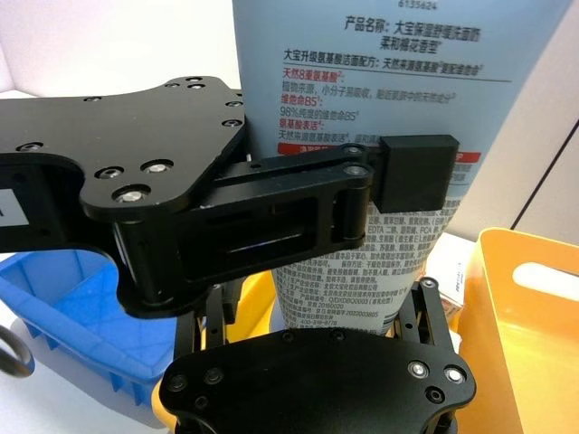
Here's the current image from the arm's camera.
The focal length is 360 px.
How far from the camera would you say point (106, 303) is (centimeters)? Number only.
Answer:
33.6
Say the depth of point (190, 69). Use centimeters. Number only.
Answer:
55.3
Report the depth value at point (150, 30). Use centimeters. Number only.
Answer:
54.0
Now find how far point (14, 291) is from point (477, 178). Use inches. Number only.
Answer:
20.0
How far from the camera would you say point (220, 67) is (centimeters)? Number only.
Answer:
53.4
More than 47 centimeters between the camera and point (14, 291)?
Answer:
nope
